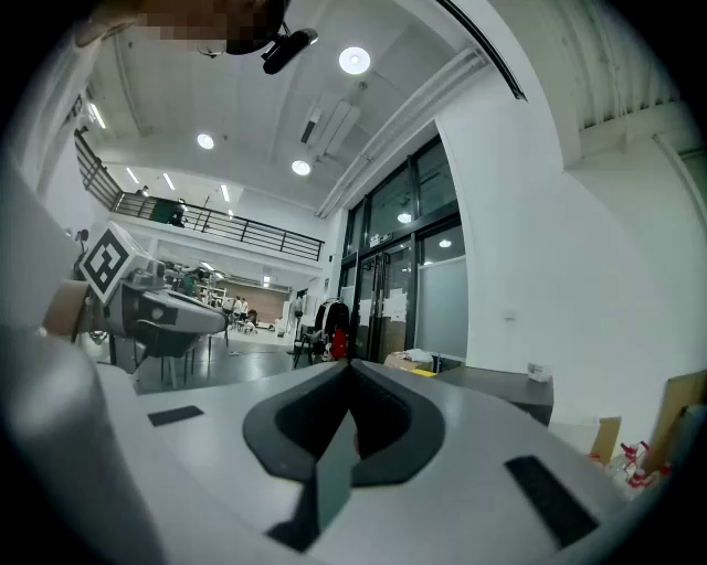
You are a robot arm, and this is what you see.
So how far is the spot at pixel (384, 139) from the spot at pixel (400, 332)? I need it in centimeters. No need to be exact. Roughly 406 centimeters in a straight line.
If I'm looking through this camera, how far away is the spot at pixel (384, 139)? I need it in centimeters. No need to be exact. The spot at pixel (384, 139) sits about 308 centimeters away.
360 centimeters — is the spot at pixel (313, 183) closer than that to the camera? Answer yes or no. No
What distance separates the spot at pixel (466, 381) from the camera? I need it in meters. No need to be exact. 0.66 meters from the camera.
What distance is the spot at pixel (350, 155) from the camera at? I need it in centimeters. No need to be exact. 428 centimeters or so.
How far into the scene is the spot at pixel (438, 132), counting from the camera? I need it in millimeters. Looks like 2449 millimeters.
